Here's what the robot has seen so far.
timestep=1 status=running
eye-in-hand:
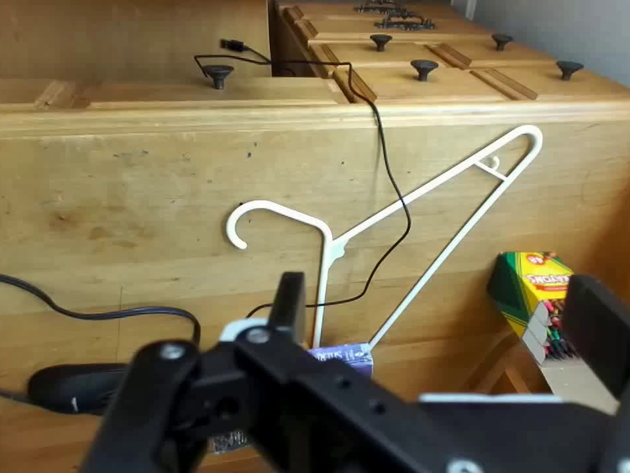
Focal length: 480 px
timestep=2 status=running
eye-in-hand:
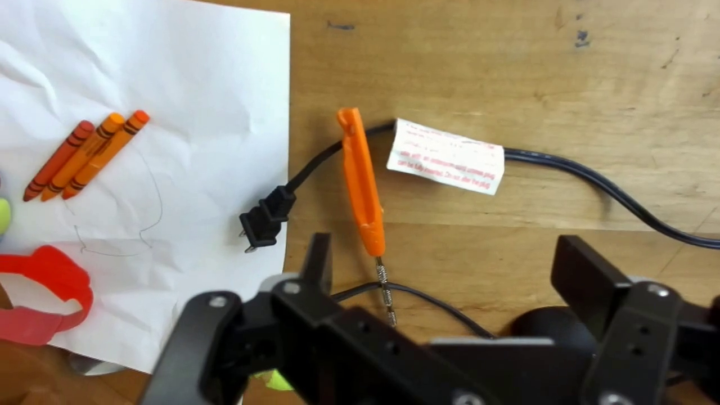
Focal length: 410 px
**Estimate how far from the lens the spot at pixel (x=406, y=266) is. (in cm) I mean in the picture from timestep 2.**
Roughly 31.0 cm from the viewpoint.

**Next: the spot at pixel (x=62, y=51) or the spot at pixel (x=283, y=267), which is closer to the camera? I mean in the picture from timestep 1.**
Should be the spot at pixel (x=283, y=267).

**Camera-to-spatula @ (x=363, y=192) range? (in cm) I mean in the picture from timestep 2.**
Roughly 24.7 cm.

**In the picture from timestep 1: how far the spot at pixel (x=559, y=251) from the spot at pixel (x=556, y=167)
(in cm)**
Around 12.2 cm.

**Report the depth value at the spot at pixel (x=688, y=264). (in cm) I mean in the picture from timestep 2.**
30.7 cm or so.

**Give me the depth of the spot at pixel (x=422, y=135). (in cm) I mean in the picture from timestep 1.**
The depth is 45.4 cm.

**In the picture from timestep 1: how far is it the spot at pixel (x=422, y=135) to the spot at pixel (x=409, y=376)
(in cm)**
Close to 35.0 cm.

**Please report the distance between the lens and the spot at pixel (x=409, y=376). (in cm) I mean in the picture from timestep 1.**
The camera is 65.3 cm from the spot at pixel (x=409, y=376).

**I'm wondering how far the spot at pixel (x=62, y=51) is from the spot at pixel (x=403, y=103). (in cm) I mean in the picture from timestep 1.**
Just about 51.2 cm.

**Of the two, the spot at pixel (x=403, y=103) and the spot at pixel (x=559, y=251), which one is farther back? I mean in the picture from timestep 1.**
Farther: the spot at pixel (x=559, y=251)

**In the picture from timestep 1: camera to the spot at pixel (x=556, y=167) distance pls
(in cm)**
Roughly 50.1 cm from the viewpoint.

